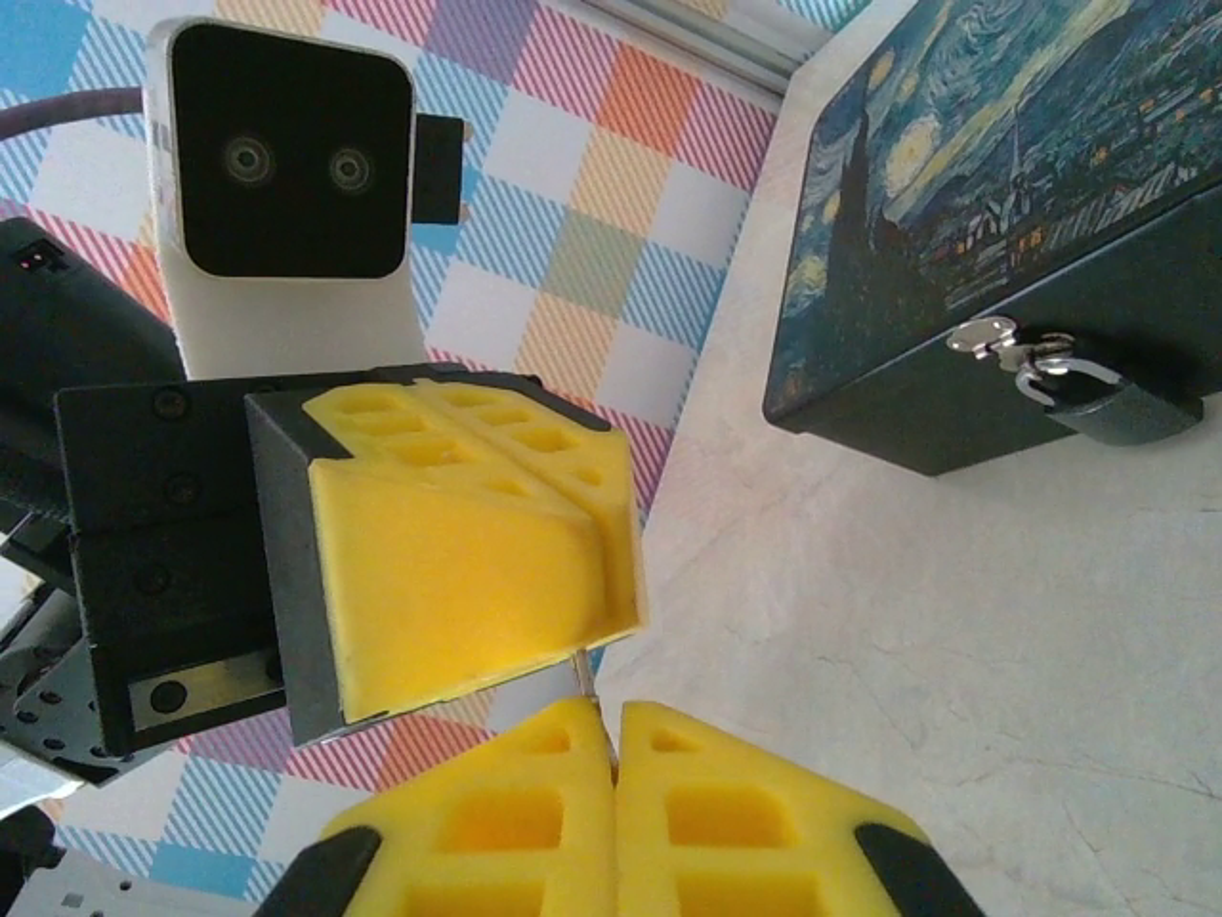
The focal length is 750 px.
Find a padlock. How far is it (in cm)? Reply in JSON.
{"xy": [1131, 415], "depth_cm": 23.0}
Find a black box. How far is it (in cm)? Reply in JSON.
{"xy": [1016, 163], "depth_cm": 22.1}
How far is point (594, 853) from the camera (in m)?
0.060
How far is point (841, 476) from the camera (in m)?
0.419
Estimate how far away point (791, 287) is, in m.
0.349
